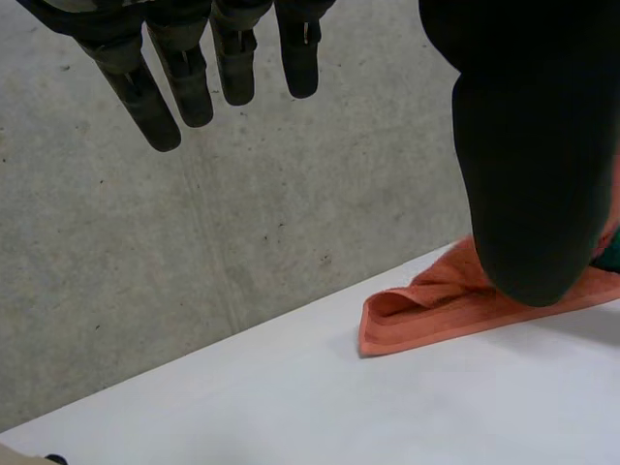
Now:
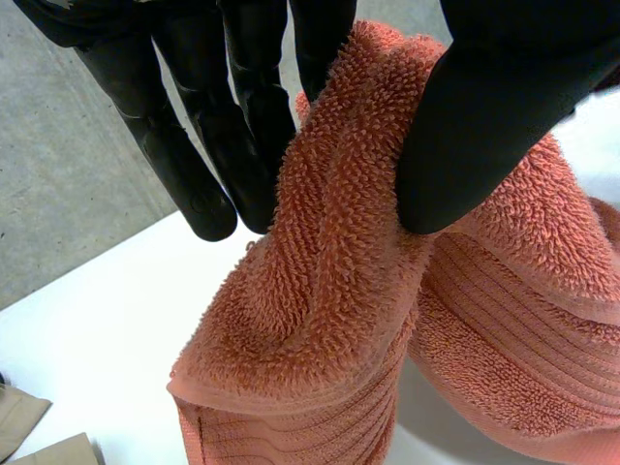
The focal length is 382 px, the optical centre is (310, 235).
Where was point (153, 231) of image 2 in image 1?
[229, 344]
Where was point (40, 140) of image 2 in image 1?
[155, 247]
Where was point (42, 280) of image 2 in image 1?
[115, 378]
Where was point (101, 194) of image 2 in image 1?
[190, 301]
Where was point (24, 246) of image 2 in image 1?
[111, 341]
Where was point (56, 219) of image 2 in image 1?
[146, 319]
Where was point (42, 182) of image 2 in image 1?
[145, 283]
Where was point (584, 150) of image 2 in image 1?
out of view
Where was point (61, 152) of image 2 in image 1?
[168, 259]
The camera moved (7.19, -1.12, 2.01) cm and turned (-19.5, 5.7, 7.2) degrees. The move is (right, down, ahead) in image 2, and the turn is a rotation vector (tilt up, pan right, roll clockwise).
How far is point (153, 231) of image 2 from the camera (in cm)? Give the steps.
Match in image 1: (229, 344)
Lens distortion: small
With the camera's turn undone = (229, 344) rotated by (19.5, -5.7, -7.2) degrees = (198, 224)
Parallax in x = 198 - 153 = 45 px
Pixels from centre = 198 - 310 = -112 px
Depth = (focal length · move right - pixels from centre · move ahead) / parallax = (382 · 7.19 - (-112) · 2.01) / 45 = (2746.58 - (-225.12)) / 45 = 2971.7 / 45 = 66.0 cm
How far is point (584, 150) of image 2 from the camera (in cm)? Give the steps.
Match in image 1: out of view, so can't triangulate
Estimated depth ≈ 43.9 cm
